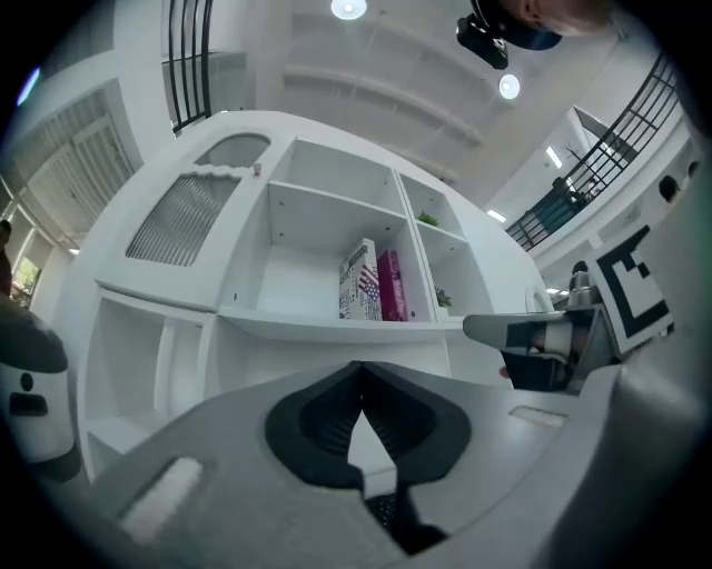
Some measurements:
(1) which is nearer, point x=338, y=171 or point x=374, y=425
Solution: Point x=374, y=425.
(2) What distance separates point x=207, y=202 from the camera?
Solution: 253mm.
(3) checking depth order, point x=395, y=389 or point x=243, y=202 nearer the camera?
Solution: Point x=395, y=389.
